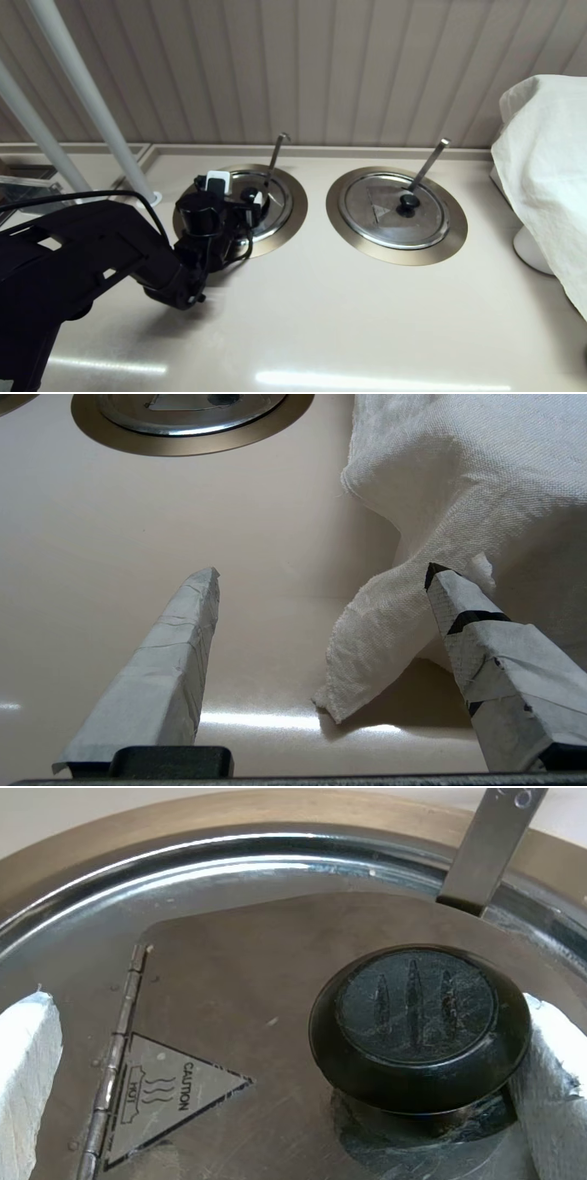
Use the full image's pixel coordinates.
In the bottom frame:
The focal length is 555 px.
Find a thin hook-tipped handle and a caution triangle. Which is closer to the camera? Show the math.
Thin hook-tipped handle: at (510, 820), depth ≈ 15.8 cm
Caution triangle: at (168, 1094), depth ≈ 13.4 cm
Compare the depths: 13.4 < 15.8
Closer to the camera: caution triangle
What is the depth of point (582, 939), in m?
0.161
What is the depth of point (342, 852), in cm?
19.6
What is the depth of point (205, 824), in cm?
20.5
